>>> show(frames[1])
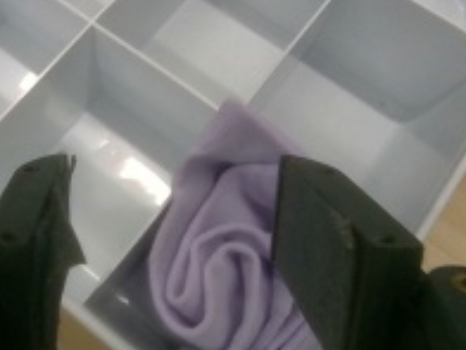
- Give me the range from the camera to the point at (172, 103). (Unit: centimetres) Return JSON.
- {"estimate_cm": 19.3}
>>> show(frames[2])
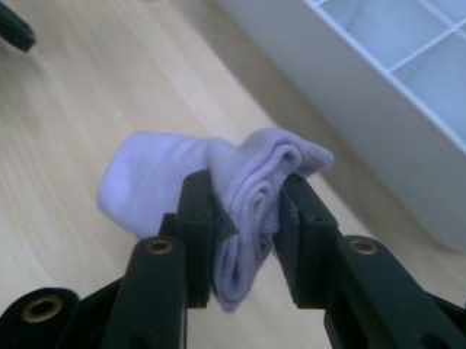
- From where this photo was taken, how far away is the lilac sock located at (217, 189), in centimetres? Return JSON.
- {"estimate_cm": 8.7}
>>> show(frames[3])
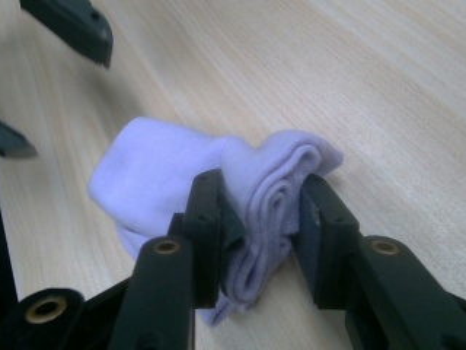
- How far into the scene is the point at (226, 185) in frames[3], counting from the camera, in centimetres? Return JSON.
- {"estimate_cm": 8.8}
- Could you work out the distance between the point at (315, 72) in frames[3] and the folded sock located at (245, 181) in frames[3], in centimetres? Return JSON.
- {"estimate_cm": 7.3}
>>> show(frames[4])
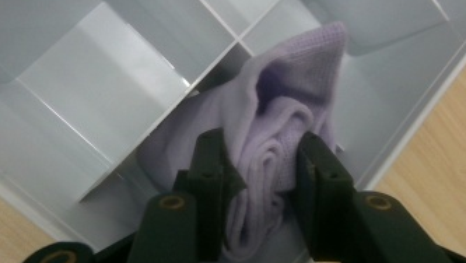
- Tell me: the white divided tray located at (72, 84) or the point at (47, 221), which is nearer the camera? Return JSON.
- {"estimate": "point at (47, 221)"}
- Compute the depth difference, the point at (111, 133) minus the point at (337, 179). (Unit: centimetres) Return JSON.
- {"estimate_cm": 7.6}
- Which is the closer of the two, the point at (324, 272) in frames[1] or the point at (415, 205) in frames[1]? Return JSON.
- {"estimate": "point at (324, 272) in frames[1]"}
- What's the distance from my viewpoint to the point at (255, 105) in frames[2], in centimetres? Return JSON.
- {"estimate_cm": 23.5}
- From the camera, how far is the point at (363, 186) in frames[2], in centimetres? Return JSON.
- {"estimate_cm": 21.9}
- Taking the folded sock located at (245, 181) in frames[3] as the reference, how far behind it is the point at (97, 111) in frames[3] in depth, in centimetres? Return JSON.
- {"estimate_cm": 8.5}
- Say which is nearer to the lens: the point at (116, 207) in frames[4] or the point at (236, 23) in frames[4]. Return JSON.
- {"estimate": "point at (116, 207) in frames[4]"}
